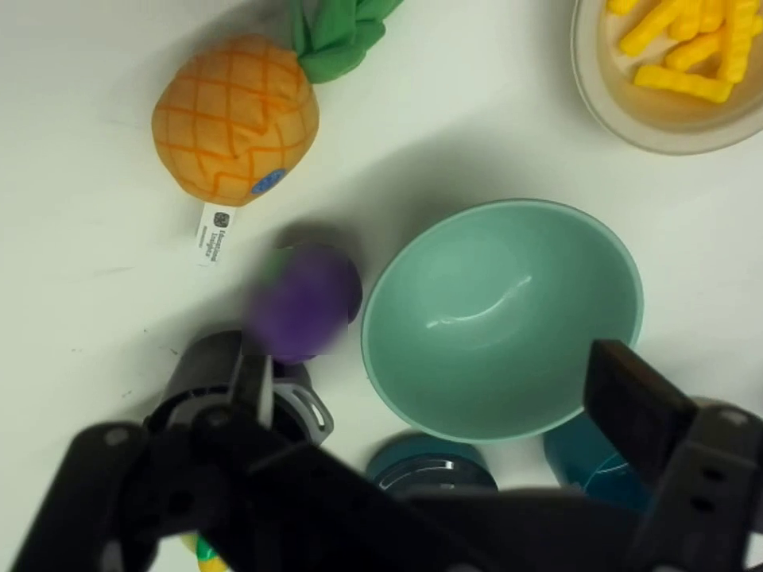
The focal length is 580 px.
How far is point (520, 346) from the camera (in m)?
0.422
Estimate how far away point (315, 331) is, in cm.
38.8
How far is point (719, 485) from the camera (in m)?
0.088
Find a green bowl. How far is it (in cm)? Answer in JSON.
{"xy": [501, 318], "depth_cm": 42.9}
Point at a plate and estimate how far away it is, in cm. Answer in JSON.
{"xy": [698, 125], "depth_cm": 36.2}
